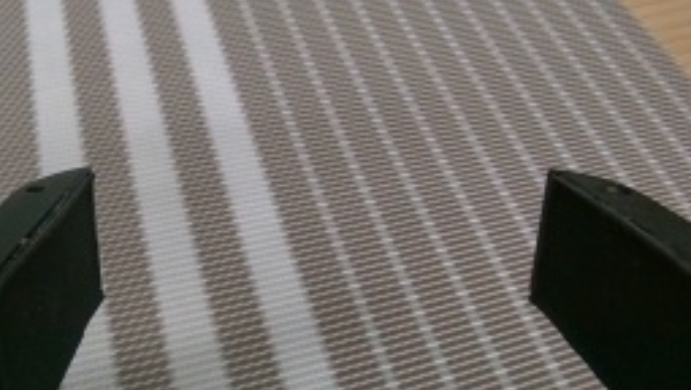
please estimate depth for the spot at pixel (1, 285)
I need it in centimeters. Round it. 6 cm
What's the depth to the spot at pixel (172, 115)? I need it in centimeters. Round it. 16 cm
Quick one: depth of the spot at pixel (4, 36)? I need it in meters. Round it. 0.16 m
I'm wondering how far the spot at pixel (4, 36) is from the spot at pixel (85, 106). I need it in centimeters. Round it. 4 cm
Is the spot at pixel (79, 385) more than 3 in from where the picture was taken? yes
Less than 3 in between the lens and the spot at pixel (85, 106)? no
